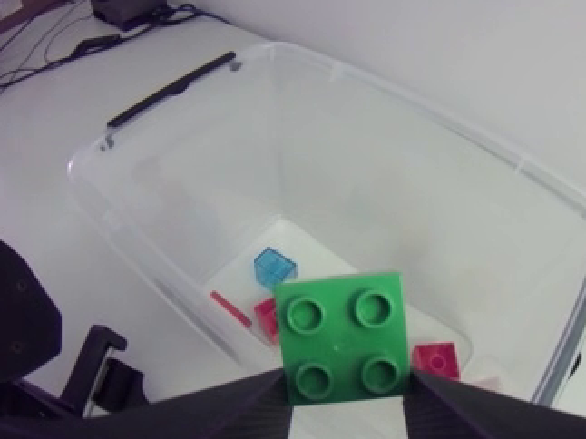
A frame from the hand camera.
which is deeper the container at (517,155) or the green brick at (345,334)
the container
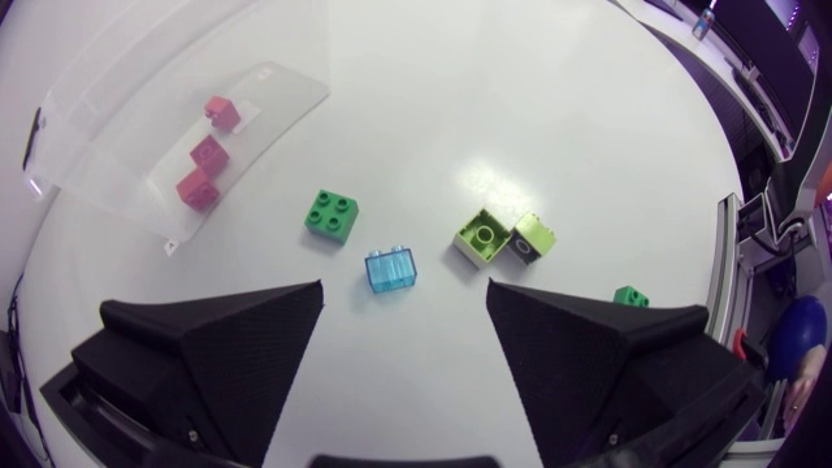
which is deeper the dark green brick at (333,213) or the table at (586,143)
the table
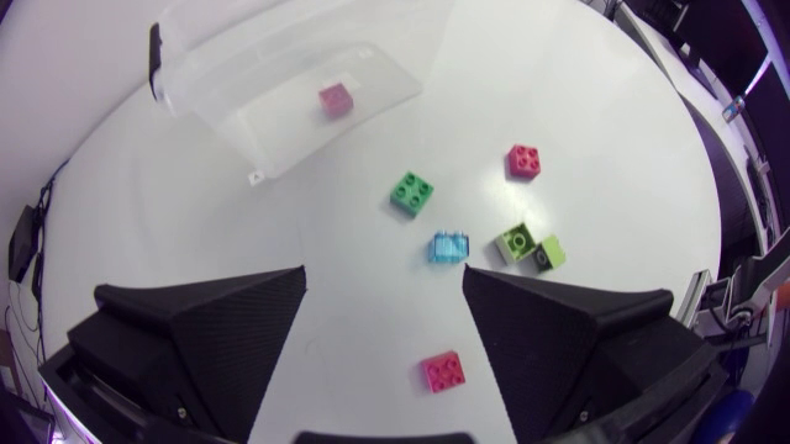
which is deeper the green brick at (414,191) or the red brick at (441,369)
the green brick
